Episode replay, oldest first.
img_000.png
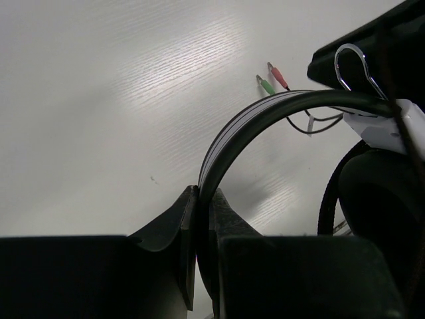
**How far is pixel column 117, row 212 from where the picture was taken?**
Approximately 305 millimeters.

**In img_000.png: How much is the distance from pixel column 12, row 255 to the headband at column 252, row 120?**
Approximately 101 millimeters.

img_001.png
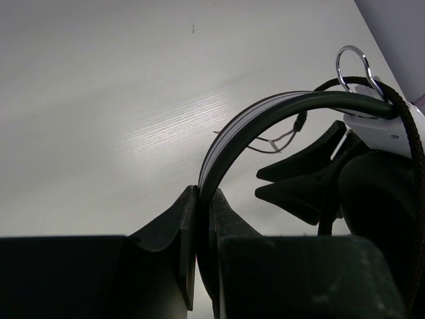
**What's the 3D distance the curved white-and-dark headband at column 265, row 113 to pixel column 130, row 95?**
Approximately 388 millimeters.

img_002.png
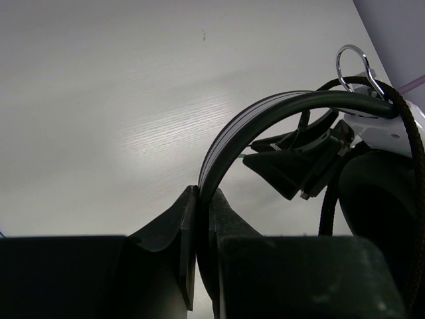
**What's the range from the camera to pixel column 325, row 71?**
Approximately 610 millimeters.

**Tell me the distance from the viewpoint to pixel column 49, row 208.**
Approximately 389 millimeters.

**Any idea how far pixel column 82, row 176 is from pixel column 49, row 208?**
Approximately 66 millimeters.

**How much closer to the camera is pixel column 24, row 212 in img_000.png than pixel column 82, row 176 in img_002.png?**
131 millimeters.

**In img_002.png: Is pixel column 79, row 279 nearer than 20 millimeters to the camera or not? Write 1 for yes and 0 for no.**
0

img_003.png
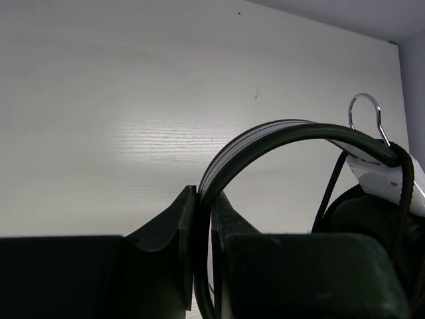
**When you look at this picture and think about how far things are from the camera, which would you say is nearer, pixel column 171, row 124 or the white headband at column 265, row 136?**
The white headband at column 265, row 136.

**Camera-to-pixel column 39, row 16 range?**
Approximately 349 millimeters.

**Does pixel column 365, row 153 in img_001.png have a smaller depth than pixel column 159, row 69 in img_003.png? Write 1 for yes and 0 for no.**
1

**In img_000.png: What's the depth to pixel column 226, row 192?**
Approximately 338 millimeters.

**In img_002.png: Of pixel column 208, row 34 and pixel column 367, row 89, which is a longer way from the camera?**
Pixel column 208, row 34.

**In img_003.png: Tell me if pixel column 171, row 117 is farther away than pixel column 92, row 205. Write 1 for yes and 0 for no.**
1

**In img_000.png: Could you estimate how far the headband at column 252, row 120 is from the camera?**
Approximately 119 millimeters.

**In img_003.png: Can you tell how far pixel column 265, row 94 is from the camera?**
Approximately 490 millimeters.

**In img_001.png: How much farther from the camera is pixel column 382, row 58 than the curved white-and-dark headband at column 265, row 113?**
Approximately 542 millimeters.

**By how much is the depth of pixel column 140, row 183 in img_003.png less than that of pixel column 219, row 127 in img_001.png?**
110 millimeters.

